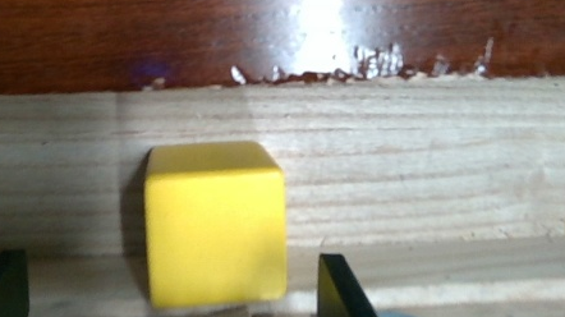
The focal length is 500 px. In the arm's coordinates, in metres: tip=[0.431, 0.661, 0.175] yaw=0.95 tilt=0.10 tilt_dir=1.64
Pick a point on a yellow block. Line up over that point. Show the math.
Yellow block: pixel (215, 221)
Where the gripper would land: (177, 254)
Offset right in the image ≈ 0.013 m
Offset up in the image ≈ 0.012 m
Image right, in the arm's axes = (cos(yaw), sin(yaw)) = (cos(0.95), sin(0.95)) = (0.582, 0.813)
Image up, in the arm's axes = (-sin(yaw), cos(yaw)) = (-0.813, 0.582)
Move = offset right × image right + offset up × image up = 0.013 × (0.582, 0.813) + 0.012 × (-0.813, 0.582) = (-0.002, 0.018) m
Target = tip + move = (0.431, 0.661) + (-0.002, 0.018) = (0.429, 0.679) m
Distance to move = √((-0.002)² + 0.018²) = 0.018 m
Lined up already (within 0.02 m)? 0.018 < 0.02, so yes
